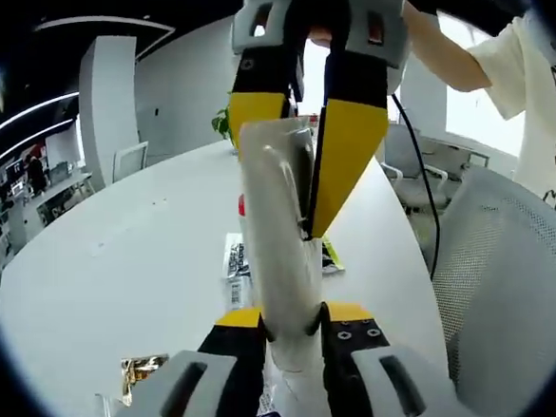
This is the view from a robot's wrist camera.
I need to know if the point at (x=365, y=258) is closer than 180 mm to the camera. Return a boolean.

false

At what distance from the camera does the point at (x=238, y=167) appear?

727 mm

If I'm looking through this camera, how far away is the point at (x=168, y=62)?

2192 mm

Which is closest to the camera between the point at (x=204, y=142) and the point at (x=232, y=329)?

the point at (x=232, y=329)

distance camera the point at (x=335, y=362)

50 mm

What's the range from the camera to the point at (x=186, y=147)?

2716 mm

